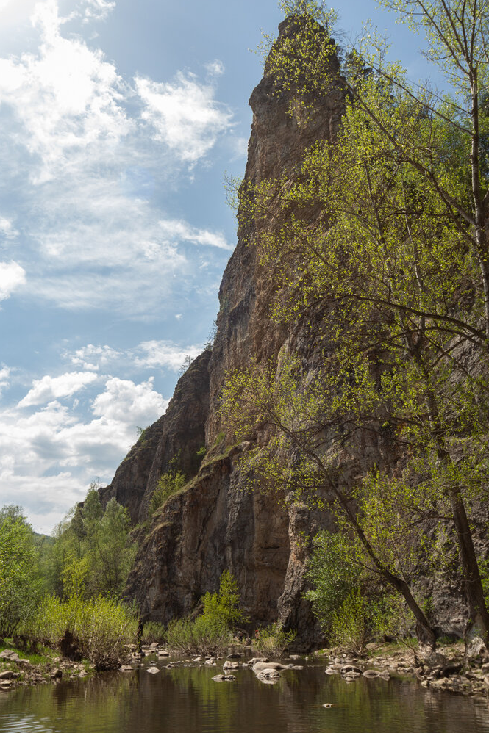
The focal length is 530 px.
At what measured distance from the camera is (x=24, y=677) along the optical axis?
2217cm

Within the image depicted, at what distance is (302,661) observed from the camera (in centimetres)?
3041

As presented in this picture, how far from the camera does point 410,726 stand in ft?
33.0

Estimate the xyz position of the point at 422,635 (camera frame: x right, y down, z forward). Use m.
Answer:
(6.45, 9.72, 19.36)

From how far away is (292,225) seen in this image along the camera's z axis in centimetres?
1840

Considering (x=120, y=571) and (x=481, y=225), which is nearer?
(x=481, y=225)

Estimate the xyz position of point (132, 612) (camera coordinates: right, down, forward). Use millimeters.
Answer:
(-11042, 24364, 54057)

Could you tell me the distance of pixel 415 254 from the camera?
1822 centimetres

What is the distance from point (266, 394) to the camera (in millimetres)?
22709

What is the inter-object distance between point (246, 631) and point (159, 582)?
1849cm

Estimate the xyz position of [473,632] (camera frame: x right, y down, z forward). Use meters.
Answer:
(7.23, 8.36, 16.79)

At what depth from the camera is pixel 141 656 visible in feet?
122

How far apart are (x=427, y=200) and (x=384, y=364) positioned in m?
15.5

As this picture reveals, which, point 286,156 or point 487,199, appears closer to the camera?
point 487,199

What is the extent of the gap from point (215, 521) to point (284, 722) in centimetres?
5278

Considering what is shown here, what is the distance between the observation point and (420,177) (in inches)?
809

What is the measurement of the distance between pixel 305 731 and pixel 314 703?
4.35m

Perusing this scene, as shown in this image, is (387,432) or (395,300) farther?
(387,432)

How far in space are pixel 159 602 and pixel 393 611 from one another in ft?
148

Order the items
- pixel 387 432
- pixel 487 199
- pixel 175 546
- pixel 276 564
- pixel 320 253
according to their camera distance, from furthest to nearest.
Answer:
1. pixel 175 546
2. pixel 276 564
3. pixel 387 432
4. pixel 320 253
5. pixel 487 199

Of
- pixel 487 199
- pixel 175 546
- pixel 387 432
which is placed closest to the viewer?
pixel 487 199

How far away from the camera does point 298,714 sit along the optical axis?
40.7 feet

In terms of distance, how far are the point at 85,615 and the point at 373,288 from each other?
809 inches
